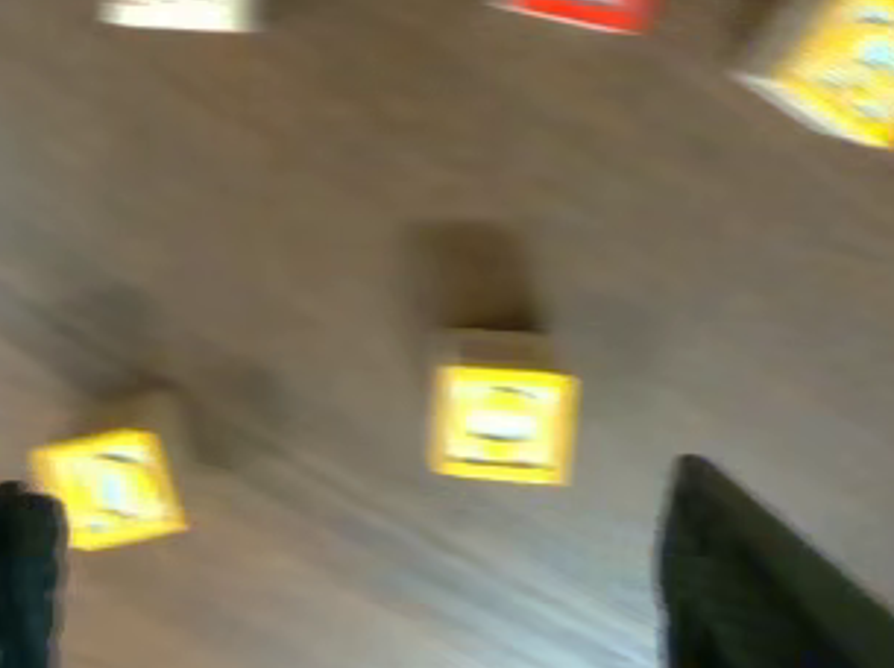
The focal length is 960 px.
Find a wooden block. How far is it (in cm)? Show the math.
Pixel: (505, 402)
Edges: (498, 478), (511, 335)
Span in pixels = sqrt((511 - 498)^2 + (478 - 335)^2) = 144 px
Physical span: about 3.8 cm
Depth = focal length * physical span / span in pixels = 960 * 3.8 / 144 = 25.3 cm
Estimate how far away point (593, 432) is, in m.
0.28
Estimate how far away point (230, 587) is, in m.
0.29
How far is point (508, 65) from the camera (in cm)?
25.7
